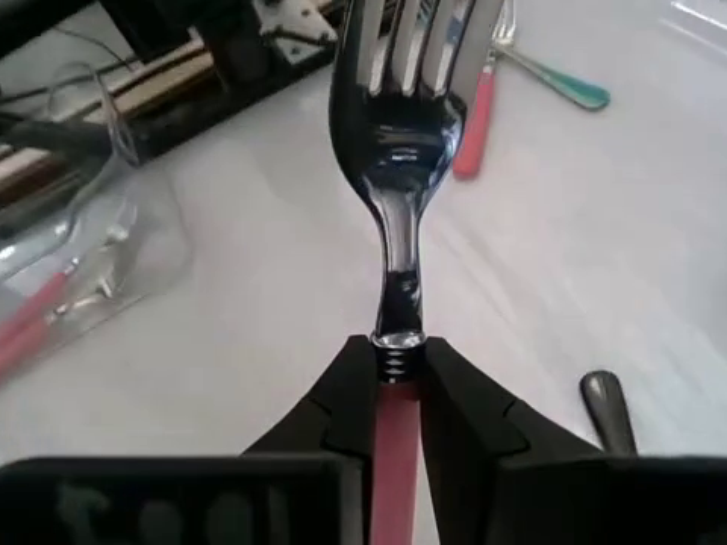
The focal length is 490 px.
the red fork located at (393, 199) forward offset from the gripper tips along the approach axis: 7 mm
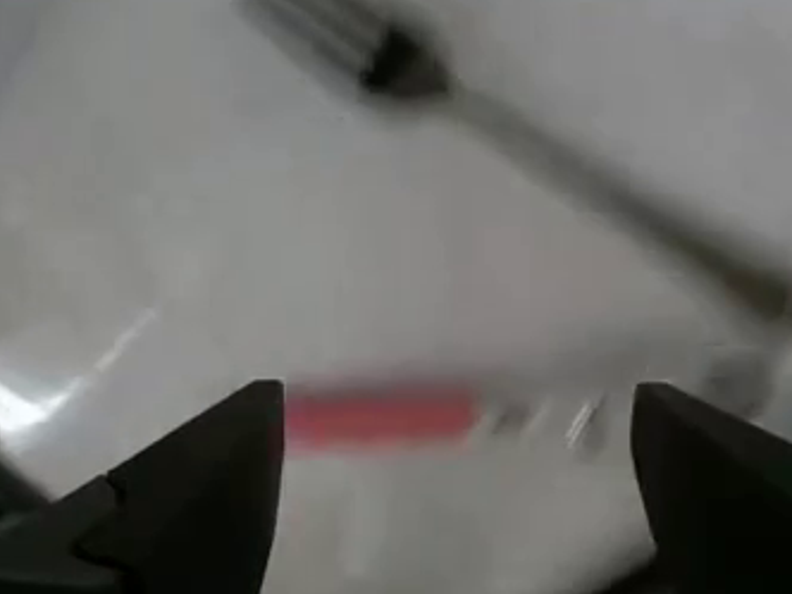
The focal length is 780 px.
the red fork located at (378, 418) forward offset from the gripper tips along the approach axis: 135 mm
